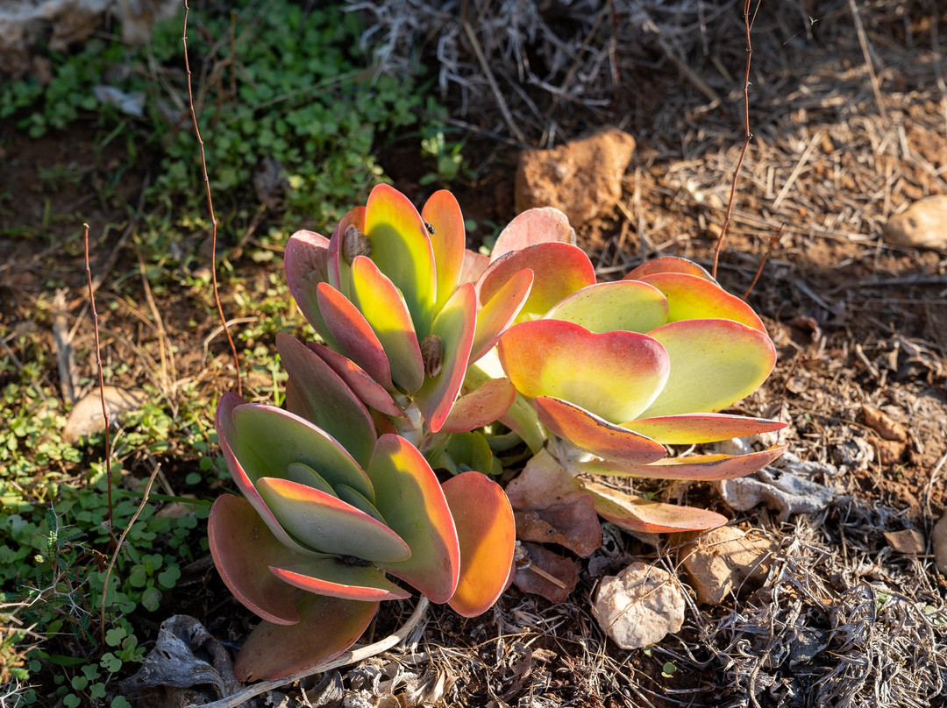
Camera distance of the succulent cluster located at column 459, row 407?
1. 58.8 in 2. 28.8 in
2. 28.8 in
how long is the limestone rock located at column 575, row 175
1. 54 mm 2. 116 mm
2. 116 mm
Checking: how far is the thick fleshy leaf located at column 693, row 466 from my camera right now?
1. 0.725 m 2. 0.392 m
1. 0.725 m
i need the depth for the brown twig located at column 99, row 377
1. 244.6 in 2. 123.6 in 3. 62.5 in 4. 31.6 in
4. 31.6 in
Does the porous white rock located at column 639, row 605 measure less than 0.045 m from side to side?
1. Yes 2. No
2. No
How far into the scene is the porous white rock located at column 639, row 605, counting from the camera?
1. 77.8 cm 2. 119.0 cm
1. 77.8 cm
